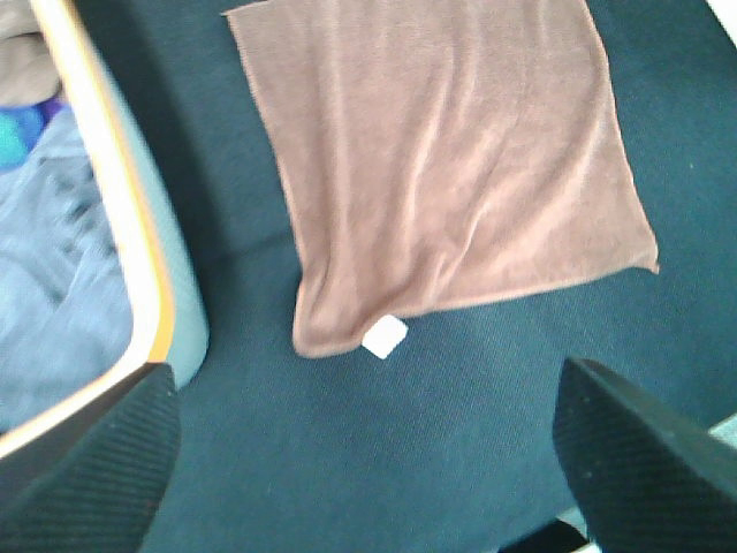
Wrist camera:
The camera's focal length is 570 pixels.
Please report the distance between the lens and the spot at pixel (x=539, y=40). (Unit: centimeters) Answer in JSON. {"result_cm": 53.2}
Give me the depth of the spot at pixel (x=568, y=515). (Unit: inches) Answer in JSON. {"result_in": 17.2}
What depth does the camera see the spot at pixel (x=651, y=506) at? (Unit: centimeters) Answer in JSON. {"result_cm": 8.6}
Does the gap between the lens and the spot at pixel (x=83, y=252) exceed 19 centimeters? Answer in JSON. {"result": true}
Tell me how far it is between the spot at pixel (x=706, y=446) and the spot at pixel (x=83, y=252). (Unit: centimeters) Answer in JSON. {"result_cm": 45.2}
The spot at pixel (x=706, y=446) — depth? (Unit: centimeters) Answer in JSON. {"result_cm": 8.4}
